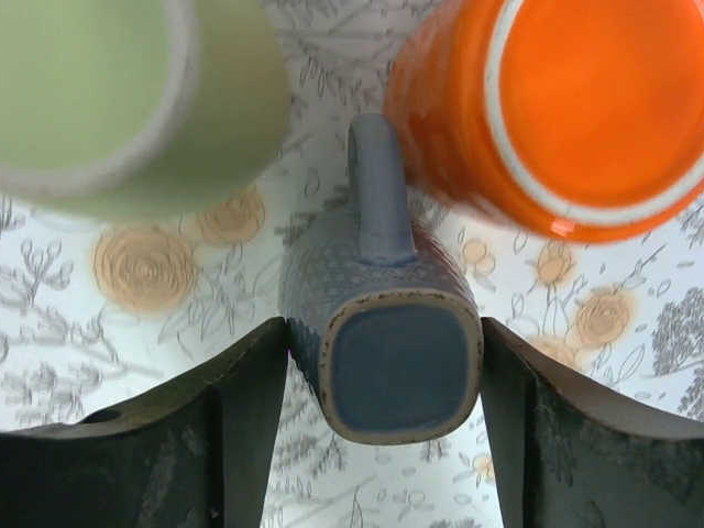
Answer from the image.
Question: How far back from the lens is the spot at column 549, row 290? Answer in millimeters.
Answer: 213 millimeters.

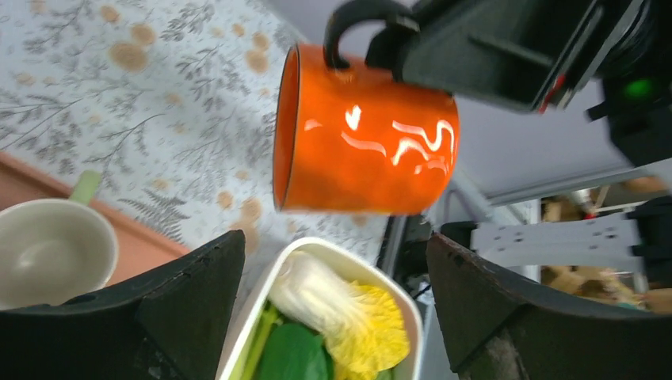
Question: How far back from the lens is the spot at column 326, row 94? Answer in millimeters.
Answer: 144 millimeters.

